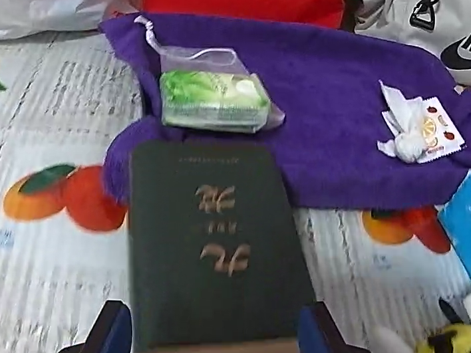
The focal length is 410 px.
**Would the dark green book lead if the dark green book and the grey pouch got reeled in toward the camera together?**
yes

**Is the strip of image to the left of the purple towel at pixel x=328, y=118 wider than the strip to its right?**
yes

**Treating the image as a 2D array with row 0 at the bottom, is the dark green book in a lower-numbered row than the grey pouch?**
yes

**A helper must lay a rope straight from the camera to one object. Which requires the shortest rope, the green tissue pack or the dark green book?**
the dark green book

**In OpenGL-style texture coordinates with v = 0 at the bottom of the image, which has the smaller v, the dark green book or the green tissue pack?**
the dark green book

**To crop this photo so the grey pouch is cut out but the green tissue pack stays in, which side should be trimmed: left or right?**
right

